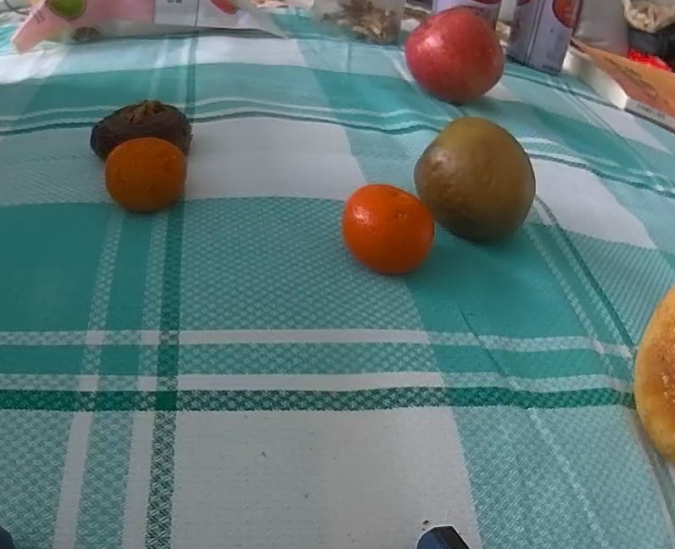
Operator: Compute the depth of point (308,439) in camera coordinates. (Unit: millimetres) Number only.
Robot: 128
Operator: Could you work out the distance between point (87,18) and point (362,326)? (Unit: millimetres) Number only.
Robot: 353
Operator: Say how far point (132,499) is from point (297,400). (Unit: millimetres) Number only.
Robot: 50
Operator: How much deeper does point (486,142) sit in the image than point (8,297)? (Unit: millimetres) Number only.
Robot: 46
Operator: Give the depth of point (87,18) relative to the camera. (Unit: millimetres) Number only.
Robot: 351
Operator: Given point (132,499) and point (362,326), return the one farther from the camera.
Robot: point (362,326)
